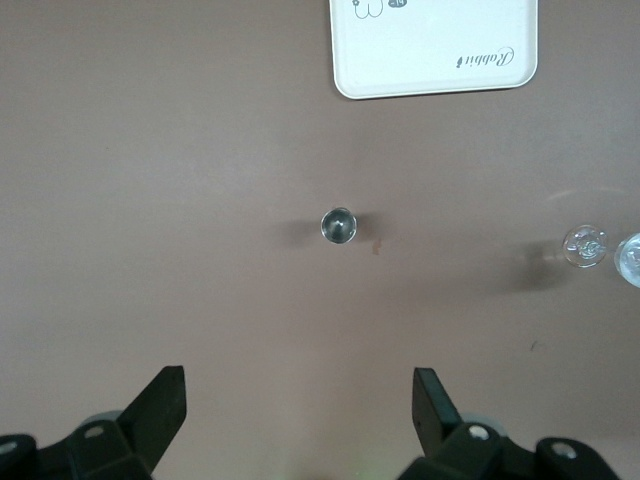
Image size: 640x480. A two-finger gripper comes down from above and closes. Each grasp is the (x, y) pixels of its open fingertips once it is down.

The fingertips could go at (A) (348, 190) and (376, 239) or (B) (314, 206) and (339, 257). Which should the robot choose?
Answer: B

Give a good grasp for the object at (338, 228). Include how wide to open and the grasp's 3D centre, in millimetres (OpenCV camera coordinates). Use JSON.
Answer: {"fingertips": [[315, 226], [360, 226]], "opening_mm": 65, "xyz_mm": [22, -26, 557]}

